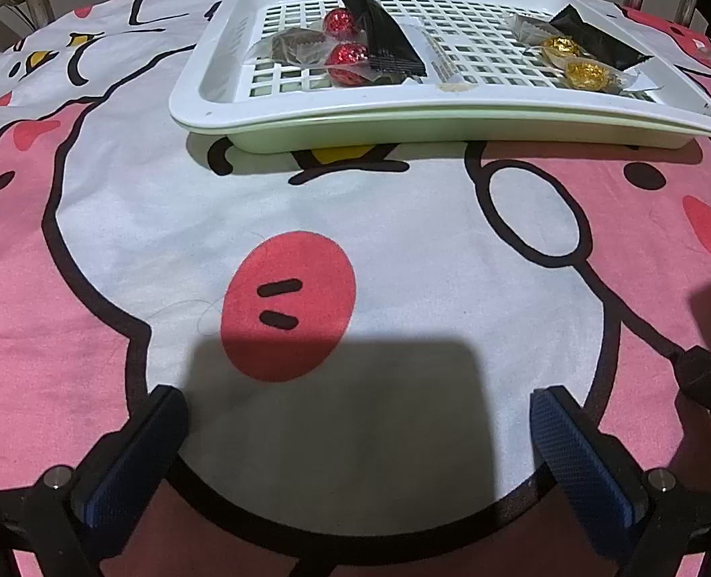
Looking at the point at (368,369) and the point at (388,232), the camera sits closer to the point at (368,369).
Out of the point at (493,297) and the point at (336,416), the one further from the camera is the point at (493,297).
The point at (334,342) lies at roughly 12.6 cm from the camera.
